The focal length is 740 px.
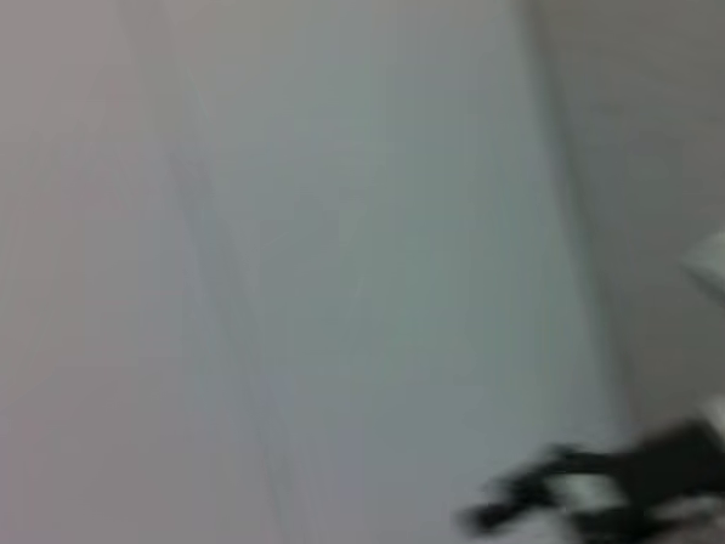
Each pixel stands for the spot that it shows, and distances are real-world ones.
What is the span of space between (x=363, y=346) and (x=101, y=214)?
0.800 feet

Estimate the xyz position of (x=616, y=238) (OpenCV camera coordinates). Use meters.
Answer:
(0.304, -0.040, 0.891)

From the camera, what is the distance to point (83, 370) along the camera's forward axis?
14.72 inches

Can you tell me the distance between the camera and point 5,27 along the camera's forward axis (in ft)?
1.214

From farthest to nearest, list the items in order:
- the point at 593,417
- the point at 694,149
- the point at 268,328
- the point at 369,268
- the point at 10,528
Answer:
the point at 593,417 → the point at 694,149 → the point at 369,268 → the point at 268,328 → the point at 10,528

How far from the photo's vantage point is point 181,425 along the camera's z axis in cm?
41.2

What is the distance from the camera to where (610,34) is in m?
0.787

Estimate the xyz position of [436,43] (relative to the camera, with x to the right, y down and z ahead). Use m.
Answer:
(0.073, -0.227, 0.741)

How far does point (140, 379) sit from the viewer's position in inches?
15.70

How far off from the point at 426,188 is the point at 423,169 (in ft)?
0.060

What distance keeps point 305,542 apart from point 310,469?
4.5 centimetres

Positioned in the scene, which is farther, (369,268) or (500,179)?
(500,179)

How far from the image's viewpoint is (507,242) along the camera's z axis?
2.702ft

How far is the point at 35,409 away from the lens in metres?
0.352

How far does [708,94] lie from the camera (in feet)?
2.496

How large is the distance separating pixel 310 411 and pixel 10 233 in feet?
0.748

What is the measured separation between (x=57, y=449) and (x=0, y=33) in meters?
0.205

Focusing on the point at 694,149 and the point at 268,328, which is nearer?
the point at 268,328

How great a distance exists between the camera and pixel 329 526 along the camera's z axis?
501mm

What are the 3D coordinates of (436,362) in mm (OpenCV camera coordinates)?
(66, 81, 662)

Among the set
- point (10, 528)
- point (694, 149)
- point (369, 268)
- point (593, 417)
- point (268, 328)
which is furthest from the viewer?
point (593, 417)

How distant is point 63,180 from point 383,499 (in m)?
0.331

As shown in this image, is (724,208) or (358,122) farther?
(724,208)
